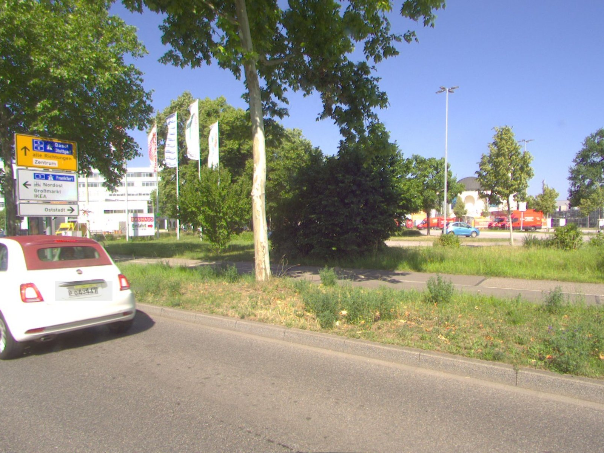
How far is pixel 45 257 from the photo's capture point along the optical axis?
5006 millimetres

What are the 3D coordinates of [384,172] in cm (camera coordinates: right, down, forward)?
(331, -210, 1475)

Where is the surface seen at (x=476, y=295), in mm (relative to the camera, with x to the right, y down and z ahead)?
(3614, 1380, 7435)

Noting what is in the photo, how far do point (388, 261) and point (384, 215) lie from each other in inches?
101

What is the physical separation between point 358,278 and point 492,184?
1152 centimetres

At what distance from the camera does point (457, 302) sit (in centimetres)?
723

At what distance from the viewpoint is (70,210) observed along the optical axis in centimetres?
1552

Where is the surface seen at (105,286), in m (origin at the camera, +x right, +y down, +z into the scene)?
(-2.70, 0.80, 5.30)

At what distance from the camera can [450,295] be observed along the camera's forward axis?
265 inches

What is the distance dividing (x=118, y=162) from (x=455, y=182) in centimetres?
2968

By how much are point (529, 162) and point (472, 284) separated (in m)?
12.2

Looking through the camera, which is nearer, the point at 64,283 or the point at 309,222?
the point at 64,283

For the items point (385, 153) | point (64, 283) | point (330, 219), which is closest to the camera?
point (64, 283)

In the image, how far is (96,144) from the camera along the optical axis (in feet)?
54.0

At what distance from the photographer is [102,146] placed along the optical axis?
54.7 ft

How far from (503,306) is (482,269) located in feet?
15.6

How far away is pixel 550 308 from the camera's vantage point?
20.2 feet

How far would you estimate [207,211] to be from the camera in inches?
793

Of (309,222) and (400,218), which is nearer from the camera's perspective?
(400,218)

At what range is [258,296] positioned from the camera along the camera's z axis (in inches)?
298

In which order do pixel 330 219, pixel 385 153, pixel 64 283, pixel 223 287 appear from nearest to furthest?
pixel 64 283 → pixel 223 287 → pixel 385 153 → pixel 330 219

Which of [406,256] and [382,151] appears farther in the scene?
[406,256]

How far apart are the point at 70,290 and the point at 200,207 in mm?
16378
